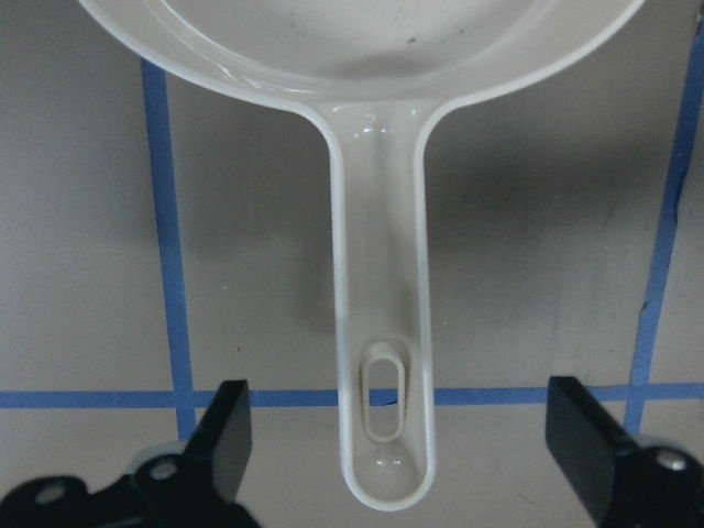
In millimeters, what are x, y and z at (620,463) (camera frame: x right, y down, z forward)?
(54, 42, 106)

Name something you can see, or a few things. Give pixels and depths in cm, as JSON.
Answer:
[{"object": "dustpan handle", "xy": [380, 275], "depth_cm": 16.9}]

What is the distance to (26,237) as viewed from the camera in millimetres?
234

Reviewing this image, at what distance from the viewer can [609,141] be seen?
0.235 metres

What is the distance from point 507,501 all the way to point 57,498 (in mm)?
259

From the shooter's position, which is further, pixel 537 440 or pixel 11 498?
pixel 537 440

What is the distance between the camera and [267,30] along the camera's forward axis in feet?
0.693

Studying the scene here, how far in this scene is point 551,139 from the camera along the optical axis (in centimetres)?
23.3

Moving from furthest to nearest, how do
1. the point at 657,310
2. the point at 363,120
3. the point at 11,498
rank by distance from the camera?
1. the point at 657,310
2. the point at 363,120
3. the point at 11,498

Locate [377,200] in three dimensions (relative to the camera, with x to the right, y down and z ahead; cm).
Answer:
(0.5, -2.0, 16.6)

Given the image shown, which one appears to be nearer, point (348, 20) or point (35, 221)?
point (348, 20)

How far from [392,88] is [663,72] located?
122 mm

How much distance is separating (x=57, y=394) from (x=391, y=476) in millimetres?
184

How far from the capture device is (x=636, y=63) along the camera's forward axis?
8.88 inches

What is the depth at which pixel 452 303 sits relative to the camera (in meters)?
0.253

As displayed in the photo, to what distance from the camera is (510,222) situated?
0.243 m

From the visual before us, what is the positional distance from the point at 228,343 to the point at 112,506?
0.160 metres

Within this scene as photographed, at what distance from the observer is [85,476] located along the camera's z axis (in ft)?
0.889
